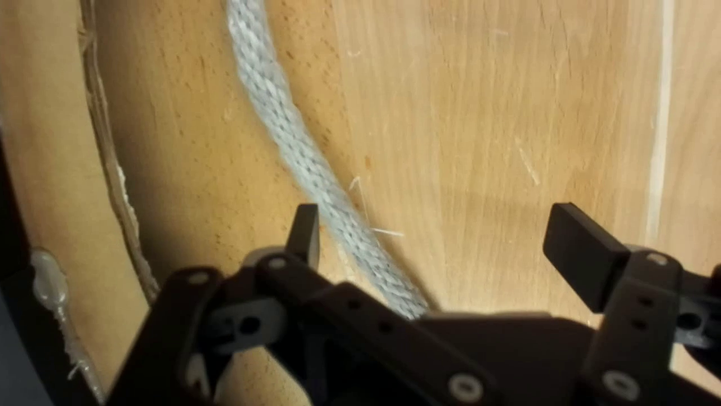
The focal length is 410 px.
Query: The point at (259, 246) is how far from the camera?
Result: 8.6 inches
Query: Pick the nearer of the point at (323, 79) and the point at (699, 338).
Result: the point at (699, 338)
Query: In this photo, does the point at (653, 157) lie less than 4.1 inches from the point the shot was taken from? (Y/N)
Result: N
